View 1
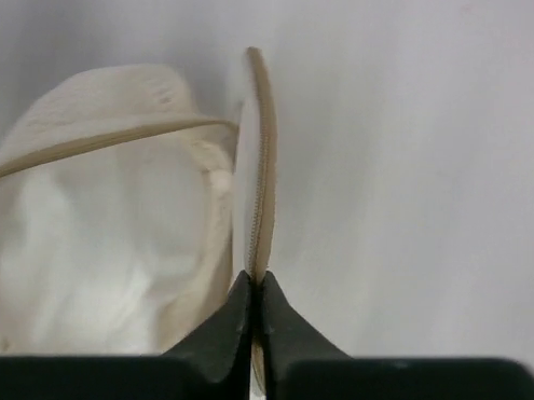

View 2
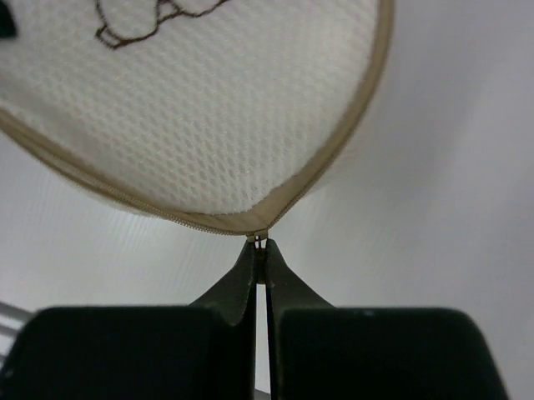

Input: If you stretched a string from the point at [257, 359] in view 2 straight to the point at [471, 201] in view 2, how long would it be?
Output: Roughly 26.9 centimeters.
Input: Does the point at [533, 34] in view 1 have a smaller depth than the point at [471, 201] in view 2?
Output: No.
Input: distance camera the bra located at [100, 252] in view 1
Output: Roughly 28.0 centimeters.
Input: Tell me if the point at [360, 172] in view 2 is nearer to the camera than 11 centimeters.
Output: No.
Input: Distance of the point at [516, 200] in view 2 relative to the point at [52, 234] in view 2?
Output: Roughly 39.2 centimeters.
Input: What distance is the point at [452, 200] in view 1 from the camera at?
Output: Roughly 37.2 centimeters.
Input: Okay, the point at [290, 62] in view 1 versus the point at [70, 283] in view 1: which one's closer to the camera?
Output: The point at [70, 283] in view 1.
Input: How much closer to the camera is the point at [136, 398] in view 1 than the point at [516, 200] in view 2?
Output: 23.2 centimeters.
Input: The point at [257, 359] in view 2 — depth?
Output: Roughly 6.8 centimeters.
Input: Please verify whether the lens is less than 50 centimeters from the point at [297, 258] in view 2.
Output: Yes.
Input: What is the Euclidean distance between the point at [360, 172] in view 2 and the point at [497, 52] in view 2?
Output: Roughly 13.5 centimeters.
